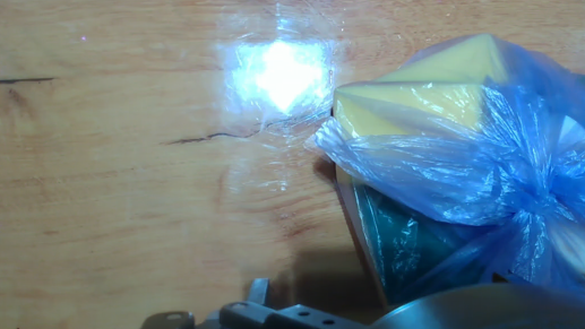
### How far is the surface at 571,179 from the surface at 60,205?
37.9 cm

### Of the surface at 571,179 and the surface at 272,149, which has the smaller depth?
The surface at 571,179

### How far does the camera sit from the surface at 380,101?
34.8 cm

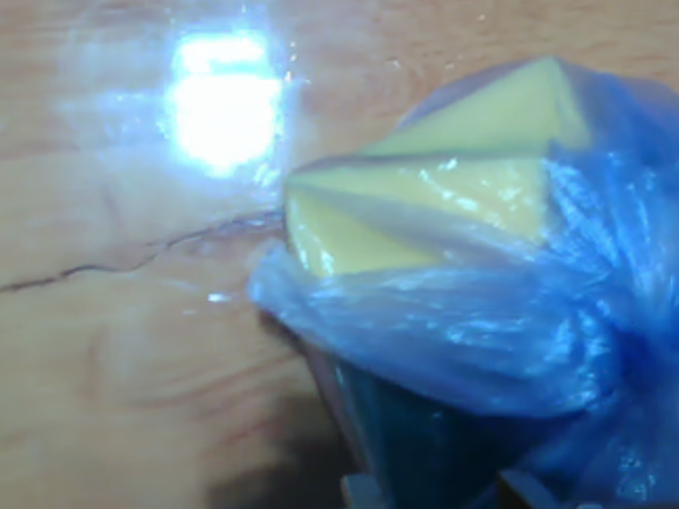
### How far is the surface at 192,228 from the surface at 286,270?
13.0 cm

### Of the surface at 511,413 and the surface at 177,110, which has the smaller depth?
The surface at 511,413

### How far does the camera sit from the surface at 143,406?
42.4 cm

